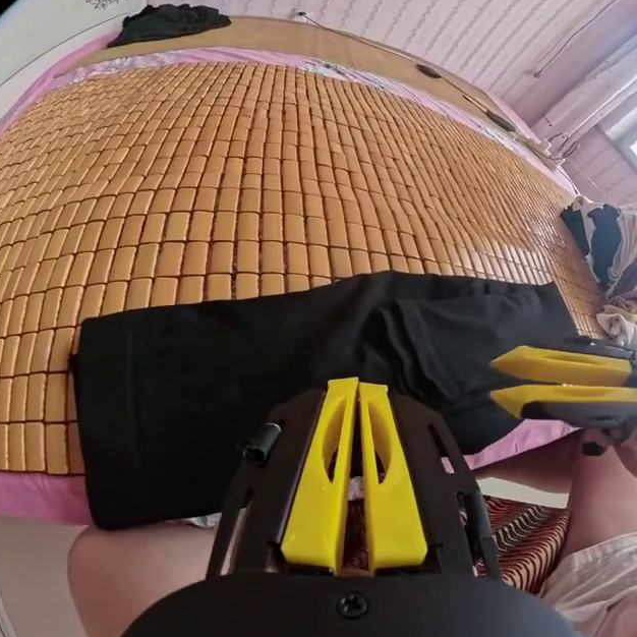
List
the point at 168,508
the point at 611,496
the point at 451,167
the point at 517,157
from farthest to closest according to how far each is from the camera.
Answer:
1. the point at 517,157
2. the point at 451,167
3. the point at 611,496
4. the point at 168,508

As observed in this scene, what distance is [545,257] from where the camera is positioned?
452mm

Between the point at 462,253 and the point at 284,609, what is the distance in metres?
0.40

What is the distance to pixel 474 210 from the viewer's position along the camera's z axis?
441 millimetres

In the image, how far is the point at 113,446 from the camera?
0.516ft

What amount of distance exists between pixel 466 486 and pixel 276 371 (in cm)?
16.1

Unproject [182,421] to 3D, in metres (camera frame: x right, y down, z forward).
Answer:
(-0.095, 0.065, 0.177)

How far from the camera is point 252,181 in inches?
12.27

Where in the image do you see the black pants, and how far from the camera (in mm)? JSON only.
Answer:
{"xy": [279, 370], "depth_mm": 207}

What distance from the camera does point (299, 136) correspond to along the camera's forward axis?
38.2 centimetres

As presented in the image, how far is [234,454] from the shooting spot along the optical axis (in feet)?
0.58

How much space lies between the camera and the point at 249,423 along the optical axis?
18.8cm

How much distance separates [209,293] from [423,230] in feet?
0.88

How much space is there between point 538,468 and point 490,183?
2.012ft

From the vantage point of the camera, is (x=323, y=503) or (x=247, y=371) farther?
(x=247, y=371)

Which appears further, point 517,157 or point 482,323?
point 517,157

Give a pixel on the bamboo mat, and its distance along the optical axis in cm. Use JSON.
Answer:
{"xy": [228, 177], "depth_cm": 30.7}

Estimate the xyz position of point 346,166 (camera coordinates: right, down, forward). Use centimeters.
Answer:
(3.2, -21.1, 37.5)

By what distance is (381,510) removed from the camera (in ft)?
0.20
